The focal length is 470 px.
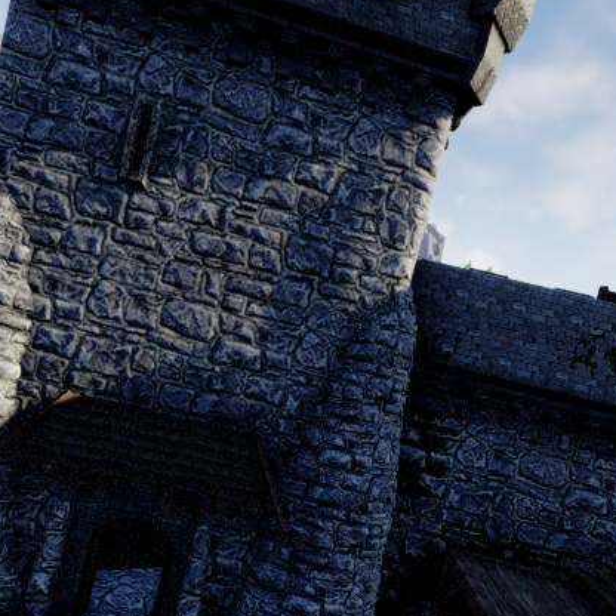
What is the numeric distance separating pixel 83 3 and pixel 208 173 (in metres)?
4.23

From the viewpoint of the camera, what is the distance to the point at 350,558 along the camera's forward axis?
32.6 ft

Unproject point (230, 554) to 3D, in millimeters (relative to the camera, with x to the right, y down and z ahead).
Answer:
(-1822, 5772, 10457)

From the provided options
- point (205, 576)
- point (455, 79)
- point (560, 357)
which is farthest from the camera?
point (560, 357)

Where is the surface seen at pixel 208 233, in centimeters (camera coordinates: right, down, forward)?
(-222, -161, 1079)

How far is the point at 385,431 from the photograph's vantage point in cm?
1056

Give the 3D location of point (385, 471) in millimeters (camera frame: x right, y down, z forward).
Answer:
(1776, 3760, 10476)

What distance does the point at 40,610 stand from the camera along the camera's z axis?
32.1 ft

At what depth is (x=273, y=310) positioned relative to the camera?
427 inches

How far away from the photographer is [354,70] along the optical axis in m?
11.3

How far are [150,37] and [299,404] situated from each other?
336 inches

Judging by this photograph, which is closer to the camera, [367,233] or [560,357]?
[367,233]

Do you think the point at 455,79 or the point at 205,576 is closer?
the point at 205,576

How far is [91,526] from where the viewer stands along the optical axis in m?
10.1

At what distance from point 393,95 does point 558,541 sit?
12.2 m

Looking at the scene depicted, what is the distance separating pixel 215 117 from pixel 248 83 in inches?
40.8

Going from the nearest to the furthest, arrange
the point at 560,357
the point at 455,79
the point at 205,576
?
the point at 205,576 → the point at 455,79 → the point at 560,357

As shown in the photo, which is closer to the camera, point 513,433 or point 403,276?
point 403,276

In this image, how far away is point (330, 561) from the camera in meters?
9.86

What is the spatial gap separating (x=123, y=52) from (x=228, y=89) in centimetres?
230

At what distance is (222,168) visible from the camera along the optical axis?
35.7 ft

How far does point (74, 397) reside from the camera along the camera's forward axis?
10152 millimetres

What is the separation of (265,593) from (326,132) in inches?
413
